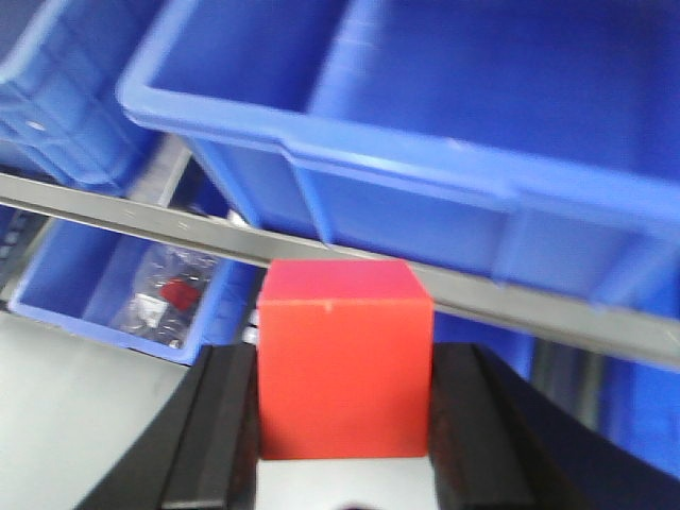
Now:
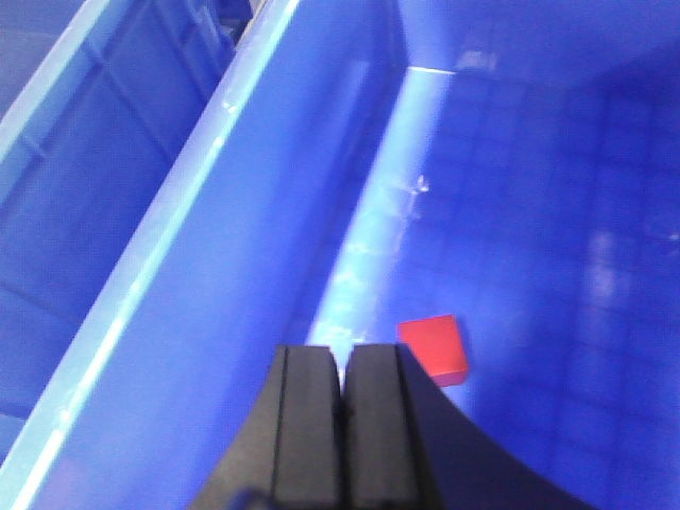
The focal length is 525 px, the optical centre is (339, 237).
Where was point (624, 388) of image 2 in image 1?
[531, 80]
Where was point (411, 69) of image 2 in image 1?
out of view
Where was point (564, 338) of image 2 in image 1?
[494, 58]
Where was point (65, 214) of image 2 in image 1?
out of view
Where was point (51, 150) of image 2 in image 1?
out of view
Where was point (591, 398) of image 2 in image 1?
[509, 88]
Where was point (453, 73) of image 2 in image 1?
out of view
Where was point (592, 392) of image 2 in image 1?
[510, 85]
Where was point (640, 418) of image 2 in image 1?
[540, 95]
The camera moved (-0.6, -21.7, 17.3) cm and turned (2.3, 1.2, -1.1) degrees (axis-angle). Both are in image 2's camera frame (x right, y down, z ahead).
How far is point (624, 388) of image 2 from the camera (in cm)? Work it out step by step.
In image 1: (531, 80)
Lens distortion: small
Corrected for the turn = (531, 80) rotated by (-2.3, -1.2, 1.1) degrees = (519, 107)
Shift in y = 107 - 388 = -281 px
Pixels from centre = 107 - 237 = -130 px
Depth = (focal length * move down - pixels from centre * move ahead) / shift = (525 * (-21.7) - (-130) * 17.3) / (-281) = (-11392.5 - (-2249)) / (-281) = -9143.5 / (-281) = 32.5 cm
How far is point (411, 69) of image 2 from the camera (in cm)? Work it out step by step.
In image 1: out of view, so can't triangulate
Estimated depth: about 46.5 cm
